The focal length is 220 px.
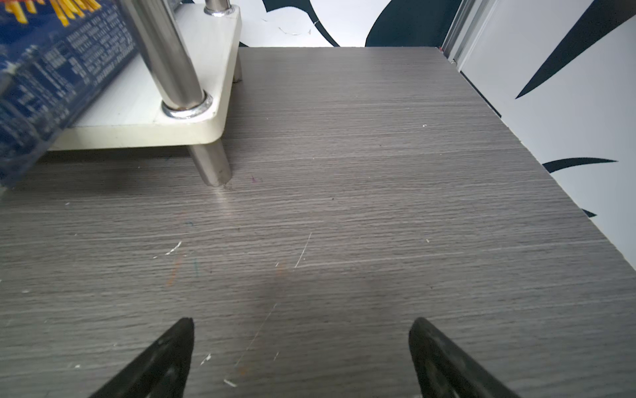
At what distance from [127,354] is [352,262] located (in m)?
0.142

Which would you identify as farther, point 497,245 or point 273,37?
point 273,37

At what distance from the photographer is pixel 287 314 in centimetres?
13.8

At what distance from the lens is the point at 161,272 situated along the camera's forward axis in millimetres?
150

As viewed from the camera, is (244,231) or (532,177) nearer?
(244,231)

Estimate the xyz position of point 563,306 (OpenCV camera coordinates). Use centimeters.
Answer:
(17.1, 6.6, 14.8)

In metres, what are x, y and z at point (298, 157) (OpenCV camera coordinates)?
(-0.009, -0.039, 0.218)

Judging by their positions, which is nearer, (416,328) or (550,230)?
(416,328)

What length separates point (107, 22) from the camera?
0.492ft

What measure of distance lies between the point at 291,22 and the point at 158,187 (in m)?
0.336

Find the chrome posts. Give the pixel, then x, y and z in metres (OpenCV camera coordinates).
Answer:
(168, 51), at (-0.073, -0.073, 0.117)

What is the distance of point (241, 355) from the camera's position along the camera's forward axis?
126mm

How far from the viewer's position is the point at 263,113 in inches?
10.12

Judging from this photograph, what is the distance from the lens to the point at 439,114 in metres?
0.277

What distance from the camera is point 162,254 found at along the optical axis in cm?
15.7

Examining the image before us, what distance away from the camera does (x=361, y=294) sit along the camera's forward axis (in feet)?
0.480

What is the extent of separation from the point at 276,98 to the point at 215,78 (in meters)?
0.120

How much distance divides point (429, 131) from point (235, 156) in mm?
216
